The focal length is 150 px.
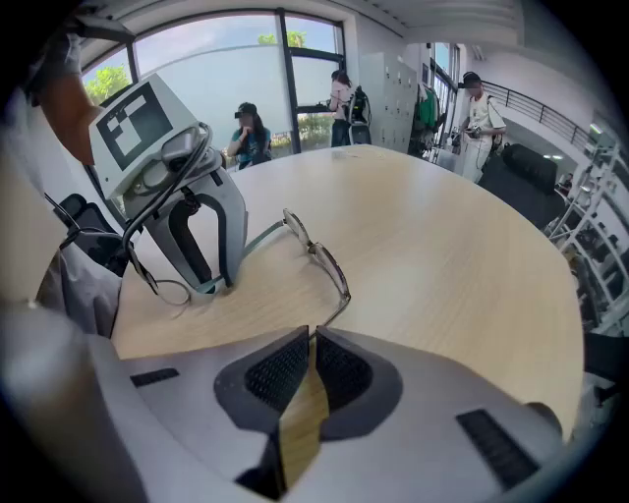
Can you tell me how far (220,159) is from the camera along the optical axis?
106 millimetres

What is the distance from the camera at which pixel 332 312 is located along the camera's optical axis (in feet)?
0.434

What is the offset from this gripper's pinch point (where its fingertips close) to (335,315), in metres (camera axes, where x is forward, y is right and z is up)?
(0.023, 0.027, -0.004)

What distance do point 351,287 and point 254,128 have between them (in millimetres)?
1709

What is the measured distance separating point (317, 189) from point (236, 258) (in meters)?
0.241

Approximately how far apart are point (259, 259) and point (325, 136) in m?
2.625

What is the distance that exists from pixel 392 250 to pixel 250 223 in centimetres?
22.8

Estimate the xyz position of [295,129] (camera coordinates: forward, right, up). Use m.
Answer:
(1.704, -0.252, 1.728)

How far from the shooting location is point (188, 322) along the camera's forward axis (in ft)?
0.426

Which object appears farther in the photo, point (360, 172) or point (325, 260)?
point (360, 172)

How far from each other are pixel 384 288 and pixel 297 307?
0.304ft

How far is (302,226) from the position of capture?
193mm

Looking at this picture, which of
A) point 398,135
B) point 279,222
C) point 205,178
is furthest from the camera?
point 398,135

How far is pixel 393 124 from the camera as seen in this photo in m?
1.569

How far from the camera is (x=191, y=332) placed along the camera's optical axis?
0.401 ft

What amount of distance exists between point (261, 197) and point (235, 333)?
270 millimetres

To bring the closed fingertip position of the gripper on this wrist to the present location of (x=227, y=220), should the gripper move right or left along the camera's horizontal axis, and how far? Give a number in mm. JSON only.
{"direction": "left", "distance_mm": 71}

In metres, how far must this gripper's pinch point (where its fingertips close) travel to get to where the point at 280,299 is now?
0.049

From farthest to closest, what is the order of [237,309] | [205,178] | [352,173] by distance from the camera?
1. [352,173]
2. [237,309]
3. [205,178]

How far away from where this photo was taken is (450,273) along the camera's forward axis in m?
0.147

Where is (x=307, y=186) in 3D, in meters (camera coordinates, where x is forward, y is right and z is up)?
(0.322, -0.015, 0.154)

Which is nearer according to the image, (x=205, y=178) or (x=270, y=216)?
(x=205, y=178)

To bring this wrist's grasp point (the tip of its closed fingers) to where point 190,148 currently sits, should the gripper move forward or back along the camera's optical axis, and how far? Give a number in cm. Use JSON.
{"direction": "back", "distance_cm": 2.8}

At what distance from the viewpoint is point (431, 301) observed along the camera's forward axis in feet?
0.424

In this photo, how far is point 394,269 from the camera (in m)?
0.160

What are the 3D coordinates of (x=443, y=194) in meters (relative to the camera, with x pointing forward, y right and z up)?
(0.278, 0.316, 0.144)

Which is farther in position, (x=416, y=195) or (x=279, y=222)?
(x=416, y=195)
